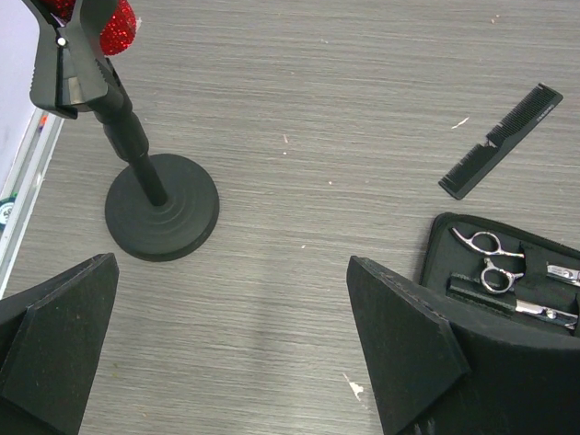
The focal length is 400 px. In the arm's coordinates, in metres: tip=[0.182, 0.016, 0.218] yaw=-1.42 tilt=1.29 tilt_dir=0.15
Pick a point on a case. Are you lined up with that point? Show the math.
Case: pixel (446, 237)
Going straight down, the gripper lands at: (240, 336)
Error right in the picture ≈ 0.192 m
Error up in the picture ≈ 0.084 m
Picture right, in the arm's axes = (cos(yaw), sin(yaw)) = (cos(-1.42), sin(-1.42)) = (0.150, -0.989)
Picture up, in the arm's axes = (-sin(yaw), cos(yaw)) = (0.989, 0.150)
Move = error right · picture right + error up · picture up = 0.192 · (0.150, -0.989) + 0.084 · (0.989, 0.150) = (0.112, -0.177) m
Goal = tip + move = (0.182, 0.016) + (0.112, -0.177) = (0.294, -0.161) m
Distance to move = √(0.112² + (-0.177)²) = 0.209 m
Lined up (within 0.02 m)? 0.209 ≥ 0.02, so no
